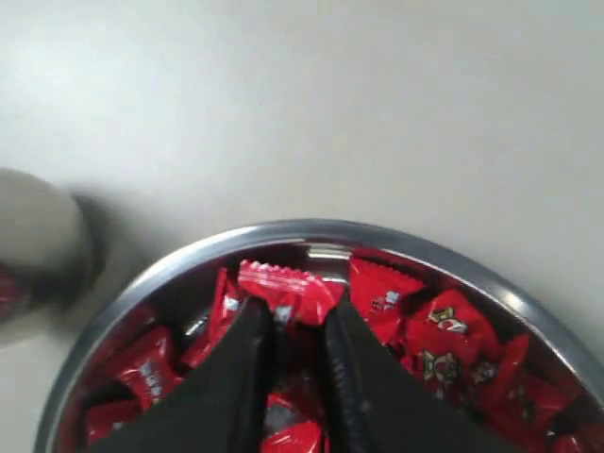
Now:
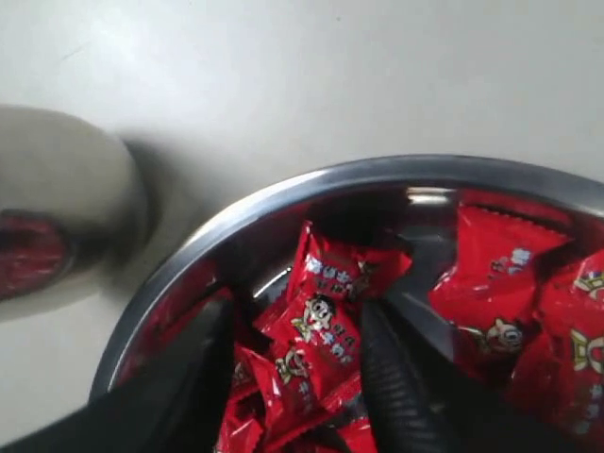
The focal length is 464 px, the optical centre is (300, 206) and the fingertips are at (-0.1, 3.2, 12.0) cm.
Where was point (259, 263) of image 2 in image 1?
[191, 305]
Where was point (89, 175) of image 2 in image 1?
[40, 225]
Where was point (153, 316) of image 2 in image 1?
[99, 350]
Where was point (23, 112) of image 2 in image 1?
out of view
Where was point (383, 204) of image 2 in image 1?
[289, 256]
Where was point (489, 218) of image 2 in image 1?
[370, 267]
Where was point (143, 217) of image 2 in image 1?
[89, 264]
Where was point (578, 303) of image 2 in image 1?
[430, 331]
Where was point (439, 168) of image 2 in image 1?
[332, 230]
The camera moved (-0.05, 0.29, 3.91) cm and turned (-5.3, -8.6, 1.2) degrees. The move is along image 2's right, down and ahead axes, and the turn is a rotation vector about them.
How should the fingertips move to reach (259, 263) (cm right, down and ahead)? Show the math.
In image 1: (191, 305)
Lens distortion: small
With the camera's turn undone = (191, 305) rotated by (5.3, 8.6, -1.2) degrees = (265, 261)
Disparity in x = 265 − 259 = 6 px, too small to triangulate
Depth by eye ≈ 16.2 cm
Right of the camera = (x − centre x) × depth ÷ focal length = (259 − 300) × 16.2 ÷ 464 = -1.4 cm
Down from the camera = (y − centre y) × depth ÷ focal length = (263 − 206) × 16.2 ÷ 464 = 2.0 cm
From the fingertips = (right, down, depth) − fingertips = (-1.4, 2.0, 16.2) − (-0.1, 3.2, 12.0) = (-1.3, -1.2, 4.2) cm
Would the fingertips close on that exact spot? no
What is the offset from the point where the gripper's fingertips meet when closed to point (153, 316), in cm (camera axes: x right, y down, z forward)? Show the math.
In image 1: (99, 350)
Lens distortion: small
With the camera's turn undone = (99, 350) rotated by (5.3, 8.6, -1.2) degrees = (183, 301)
Disparity in x = 183 − 153 = 30 px
Pixels from centre = 183 − 300 = -117 px
Depth = (focal length × move right − pixels from centre × move ahead) ÷ disparity = (464 × (-0.05) − (-117) × 3.91) ÷ 30 = (-23.2 − (-457.47)) ÷ 30 = 434.27 ÷ 30 = 14.5 cm
Right of the camera = (x − centre x) × depth ÷ focal length = (153 − 300) × 14.5 ÷ 464 = -4.6 cm
Down from the camera = (y − centre y) × depth ÷ focal length = (316 − 206) × 14.5 ÷ 464 = 3.4 cm
From the fingertips = (right, down, depth) − fingertips = (-4.6, 3.4, 14.5) − (-0.1, 3.2, 12.0) = (-4.5, 0.2, 2.5) cm
Would the fingertips close on that exact spot? no
